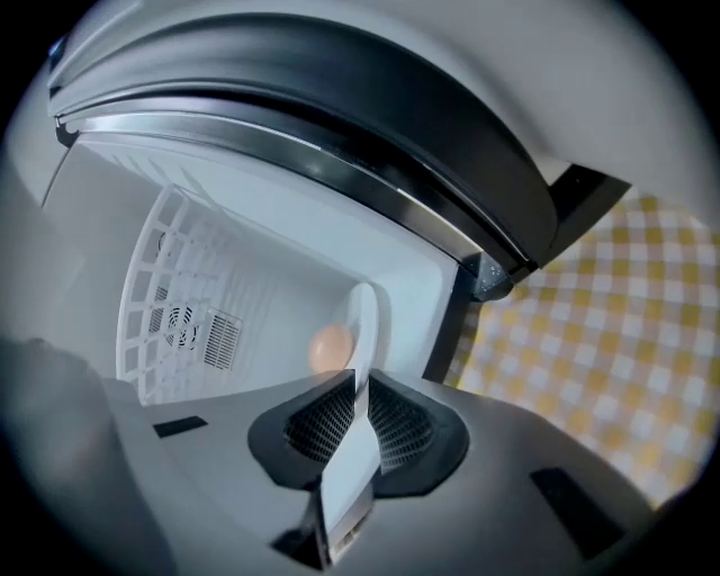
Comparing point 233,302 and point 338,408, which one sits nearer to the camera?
point 338,408

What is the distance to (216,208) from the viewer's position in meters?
0.12

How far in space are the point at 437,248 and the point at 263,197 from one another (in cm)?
10.3

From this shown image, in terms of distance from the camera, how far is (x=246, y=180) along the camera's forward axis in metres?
0.07

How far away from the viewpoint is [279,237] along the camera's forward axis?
14.0cm

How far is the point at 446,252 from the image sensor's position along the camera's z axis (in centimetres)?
9.3

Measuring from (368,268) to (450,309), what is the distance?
0.243ft

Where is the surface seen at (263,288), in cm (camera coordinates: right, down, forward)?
(-15.5, 0.2, 24.8)

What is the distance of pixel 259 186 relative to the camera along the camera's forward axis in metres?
0.07

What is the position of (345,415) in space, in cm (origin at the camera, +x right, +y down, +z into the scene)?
(-1.0, 8.1, 9.2)

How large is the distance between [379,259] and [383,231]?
34 millimetres

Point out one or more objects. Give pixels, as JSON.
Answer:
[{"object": "chequered yellow worktop", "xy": [608, 339]}]

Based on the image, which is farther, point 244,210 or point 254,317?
point 254,317

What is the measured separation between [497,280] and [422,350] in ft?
0.21

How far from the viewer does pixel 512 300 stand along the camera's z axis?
0.309 ft

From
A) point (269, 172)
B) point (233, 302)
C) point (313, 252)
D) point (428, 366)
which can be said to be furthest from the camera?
point (233, 302)

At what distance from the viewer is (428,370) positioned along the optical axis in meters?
0.09

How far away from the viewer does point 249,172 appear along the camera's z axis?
0.06 metres
